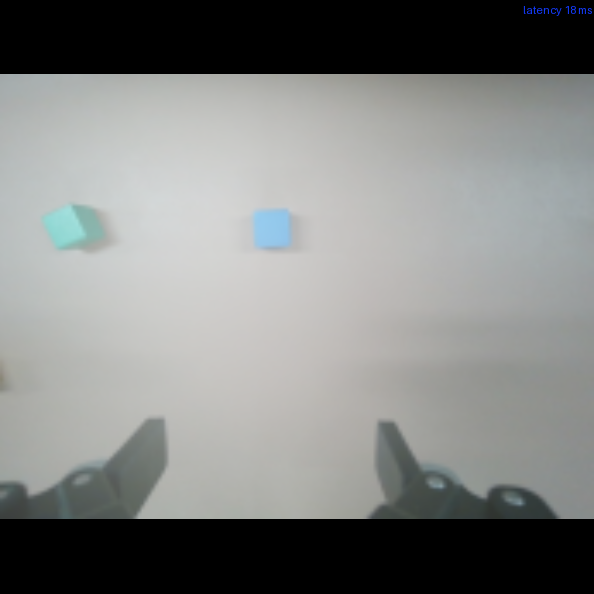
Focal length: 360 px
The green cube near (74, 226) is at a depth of 494 mm.
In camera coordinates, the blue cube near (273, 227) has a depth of 471 mm.
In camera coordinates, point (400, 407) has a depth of 575 mm.
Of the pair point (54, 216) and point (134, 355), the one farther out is point (134, 355).
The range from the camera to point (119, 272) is 553 mm.
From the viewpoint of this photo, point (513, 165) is 512 mm away.
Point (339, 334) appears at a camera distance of 559 mm.
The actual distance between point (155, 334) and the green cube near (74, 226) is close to 193 mm.
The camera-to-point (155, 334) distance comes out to 567 mm.
